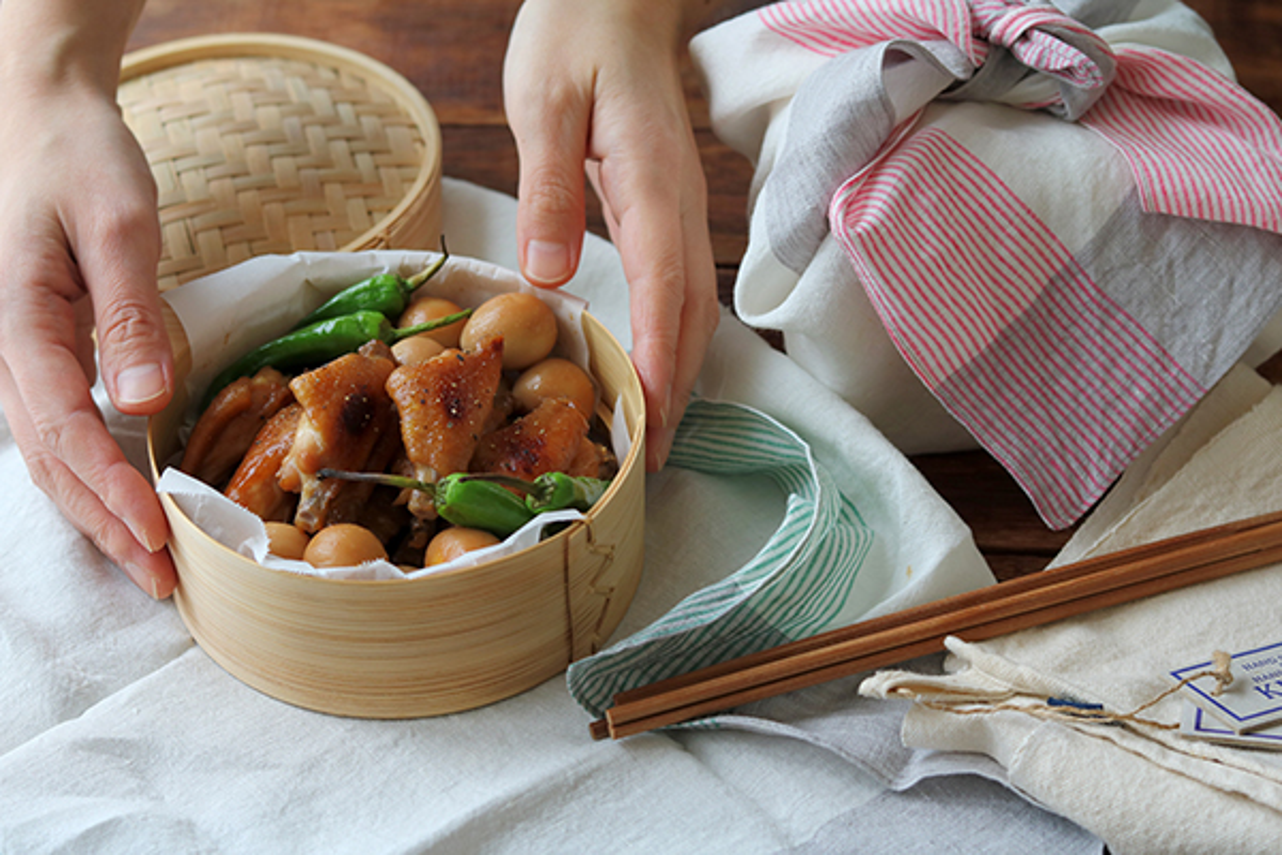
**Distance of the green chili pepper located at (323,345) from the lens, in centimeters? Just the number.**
64.8

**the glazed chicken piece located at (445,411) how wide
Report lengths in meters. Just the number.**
0.036

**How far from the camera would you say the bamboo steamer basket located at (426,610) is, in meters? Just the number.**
0.564

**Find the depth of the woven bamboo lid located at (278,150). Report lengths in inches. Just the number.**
29.1

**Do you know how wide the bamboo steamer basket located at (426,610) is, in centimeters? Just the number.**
16.0

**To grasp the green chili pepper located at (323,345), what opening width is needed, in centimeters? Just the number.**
1.5

